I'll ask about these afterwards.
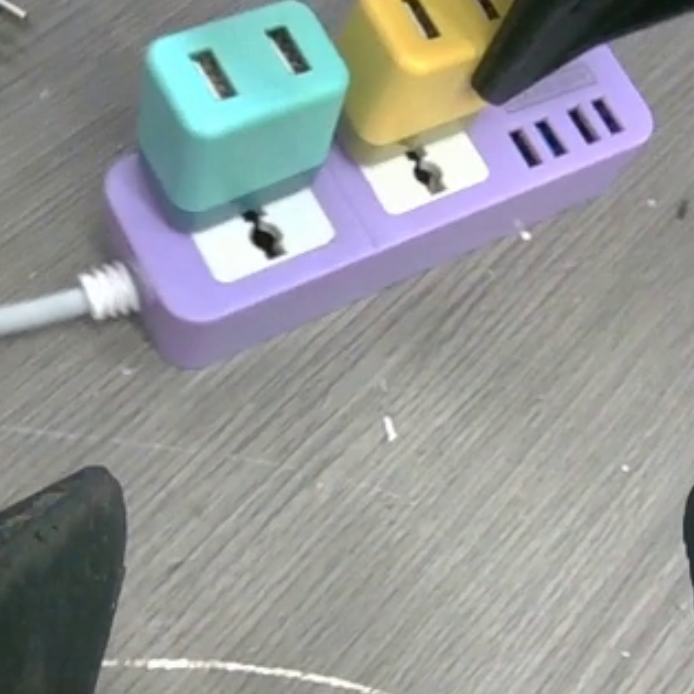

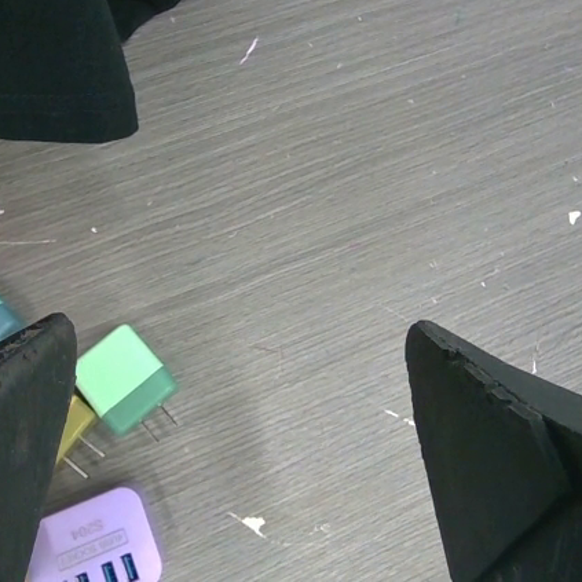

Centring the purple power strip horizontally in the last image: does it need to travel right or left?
Right.

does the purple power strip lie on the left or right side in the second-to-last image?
Left.

